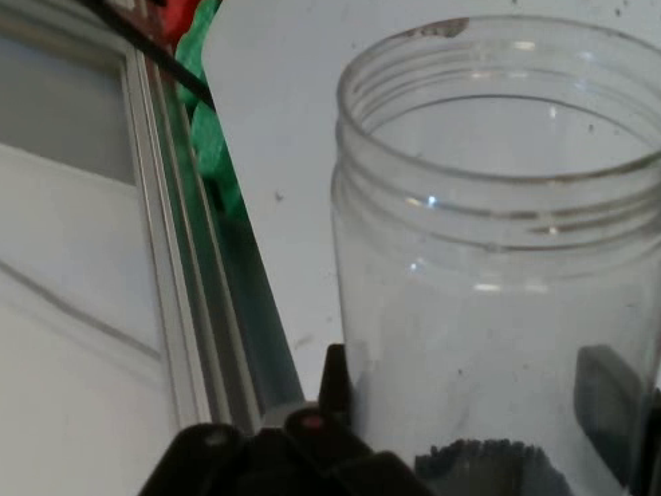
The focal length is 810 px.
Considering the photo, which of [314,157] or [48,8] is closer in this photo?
[314,157]

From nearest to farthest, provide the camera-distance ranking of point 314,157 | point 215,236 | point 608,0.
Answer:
point 608,0 < point 314,157 < point 215,236

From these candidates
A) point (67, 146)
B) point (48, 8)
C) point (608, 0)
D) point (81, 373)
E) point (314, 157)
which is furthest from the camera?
point (48, 8)

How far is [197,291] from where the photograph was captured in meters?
0.742

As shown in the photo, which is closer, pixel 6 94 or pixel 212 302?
pixel 212 302

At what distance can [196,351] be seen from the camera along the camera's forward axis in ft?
2.244

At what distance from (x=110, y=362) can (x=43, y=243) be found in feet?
0.493

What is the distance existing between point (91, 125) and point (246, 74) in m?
0.358

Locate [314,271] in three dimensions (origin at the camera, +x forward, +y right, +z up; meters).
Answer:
(0.541, -0.011, -0.016)

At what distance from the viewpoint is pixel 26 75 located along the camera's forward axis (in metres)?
1.000

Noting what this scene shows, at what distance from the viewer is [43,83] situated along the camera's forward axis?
3.307ft

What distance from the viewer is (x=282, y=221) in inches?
23.38

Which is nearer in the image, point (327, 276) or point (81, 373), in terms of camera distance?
point (327, 276)

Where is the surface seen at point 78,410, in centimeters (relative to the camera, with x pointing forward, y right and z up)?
(68.1, -21.1, -13.7)

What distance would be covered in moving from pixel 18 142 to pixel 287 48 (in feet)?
1.287

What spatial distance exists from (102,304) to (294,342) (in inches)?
12.20

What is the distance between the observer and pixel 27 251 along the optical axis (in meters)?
0.779

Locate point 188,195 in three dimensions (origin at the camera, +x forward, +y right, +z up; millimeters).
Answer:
(857, -151, 56)

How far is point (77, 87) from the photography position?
1041 millimetres

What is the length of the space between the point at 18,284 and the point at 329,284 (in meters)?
0.361

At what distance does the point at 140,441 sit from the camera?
0.690 metres

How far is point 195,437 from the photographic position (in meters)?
0.139

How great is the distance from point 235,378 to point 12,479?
7.25 inches
